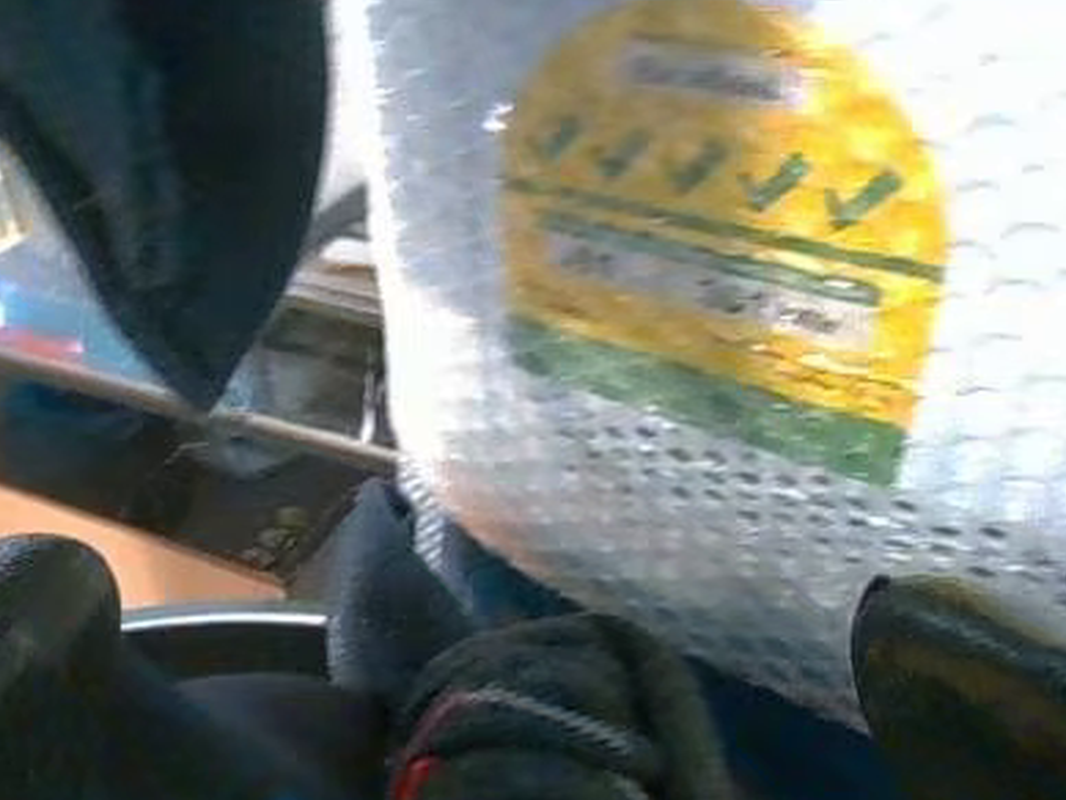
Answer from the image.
Tell me if the yellow sticker near (723, 221) is wider than 41 millimetres.
Yes.

Give me the range from the camera to the yellow sticker near (723, 221). In mm, please. No need to be exact. Leave out the unit.
186

